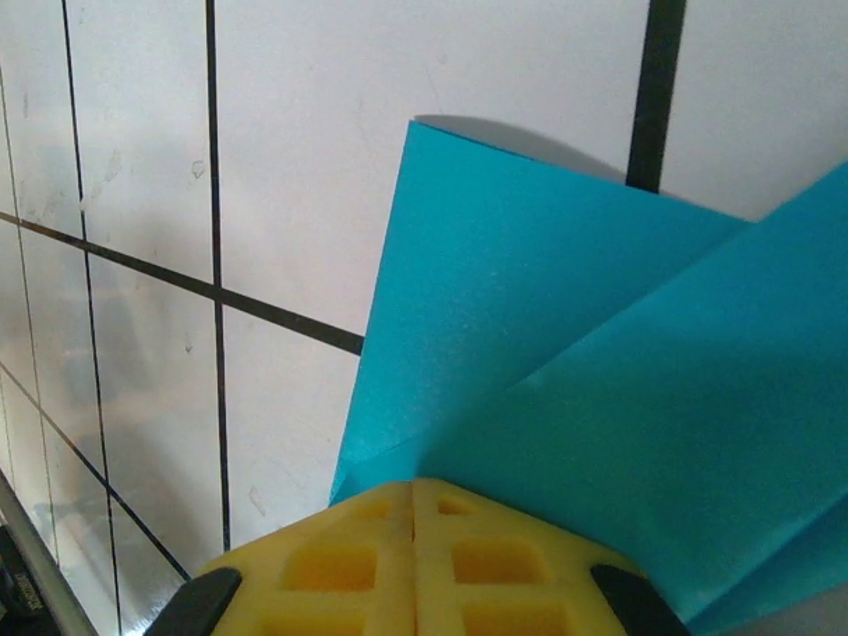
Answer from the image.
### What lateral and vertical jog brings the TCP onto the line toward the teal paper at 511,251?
Right: 13 millimeters, up: 46 millimeters

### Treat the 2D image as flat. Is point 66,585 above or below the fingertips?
Below

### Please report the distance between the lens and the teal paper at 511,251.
73 millimeters

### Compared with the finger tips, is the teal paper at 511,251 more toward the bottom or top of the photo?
Top

